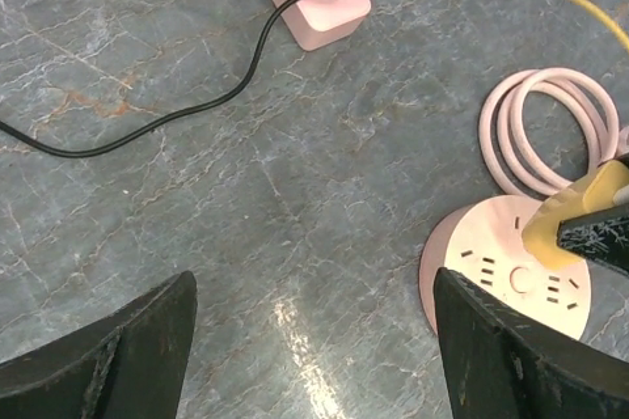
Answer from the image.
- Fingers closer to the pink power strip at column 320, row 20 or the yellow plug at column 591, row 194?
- The yellow plug — that one's closer.
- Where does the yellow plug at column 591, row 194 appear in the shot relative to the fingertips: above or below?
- In the shot, the yellow plug at column 591, row 194 is above the fingertips.
